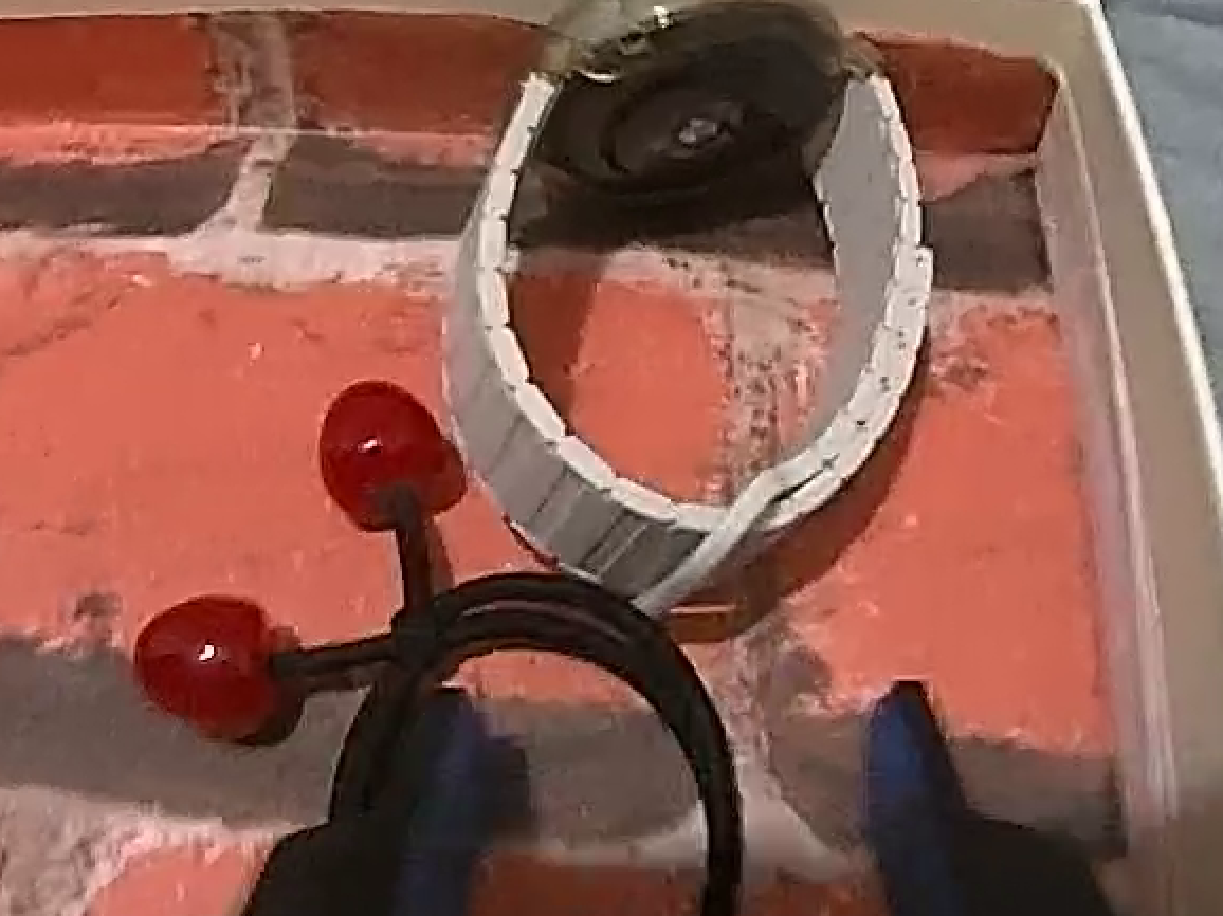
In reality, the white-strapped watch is 52 mm wide.
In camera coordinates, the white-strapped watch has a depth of 155 mm.
